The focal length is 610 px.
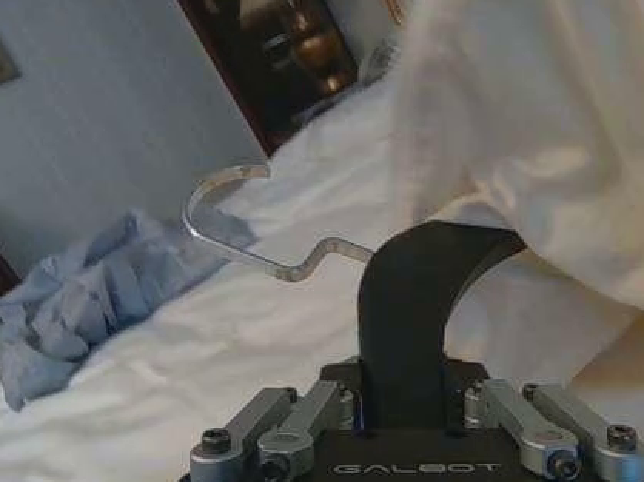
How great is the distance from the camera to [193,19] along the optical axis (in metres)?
3.513

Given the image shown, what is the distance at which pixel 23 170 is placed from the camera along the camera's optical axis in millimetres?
3119

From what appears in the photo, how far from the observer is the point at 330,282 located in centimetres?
58.9

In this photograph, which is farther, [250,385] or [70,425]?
[70,425]

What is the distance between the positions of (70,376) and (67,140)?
2.744 metres

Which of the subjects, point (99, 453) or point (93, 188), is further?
point (93, 188)

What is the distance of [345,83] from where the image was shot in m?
2.519

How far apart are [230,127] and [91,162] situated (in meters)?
0.831

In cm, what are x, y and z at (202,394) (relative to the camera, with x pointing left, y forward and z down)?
(9.3, 48.7, 12.2)

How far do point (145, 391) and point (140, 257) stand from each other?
37.2 cm

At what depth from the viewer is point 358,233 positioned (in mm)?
689

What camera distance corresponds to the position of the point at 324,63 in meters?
2.498

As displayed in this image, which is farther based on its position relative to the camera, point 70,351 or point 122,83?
point 122,83

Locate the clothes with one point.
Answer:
(641, 139)

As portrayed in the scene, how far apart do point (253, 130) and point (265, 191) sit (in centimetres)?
246.8

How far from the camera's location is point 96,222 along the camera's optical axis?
3.274 metres

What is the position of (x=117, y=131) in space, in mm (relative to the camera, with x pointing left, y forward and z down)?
(1101, 3368, -594)

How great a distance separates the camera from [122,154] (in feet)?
11.070
